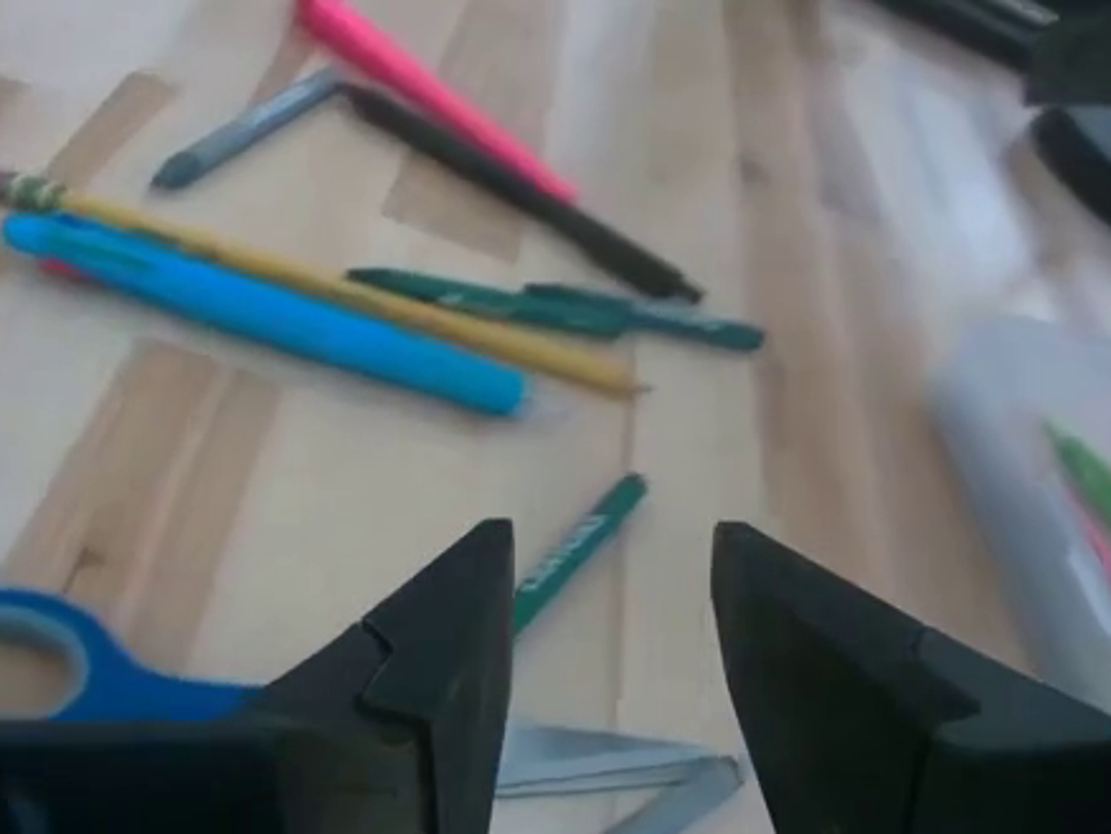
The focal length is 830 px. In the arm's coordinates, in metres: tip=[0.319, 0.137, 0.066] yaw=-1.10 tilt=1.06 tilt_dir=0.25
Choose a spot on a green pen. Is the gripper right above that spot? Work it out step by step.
Green pen: pixel (577, 538)
Spot straight below the gripper: (436, 736)
Error right in the picture ≈ 0.030 m
Error up in the picture ≈ 0.051 m
Picture right, in the arm's axes = (cos(yaw), sin(yaw)) = (cos(-1.10), sin(-1.10)) = (0.454, -0.891)
Picture up, in the arm's axes = (-sin(yaw), cos(yaw)) = (0.891, 0.454)
Move = error right × picture right + error up × picture up = 0.030 × (0.454, -0.891) + 0.051 × (0.891, 0.454) = (0.059, -0.004) m
Goal = tip + move = (0.319, 0.137) + (0.059, -0.004) = (0.378, 0.133) m
Distance to move = √(0.059² + (-0.004)²) = 0.059 m
Lined up (within 0.02 m)? 0.059 ≥ 0.02, so no
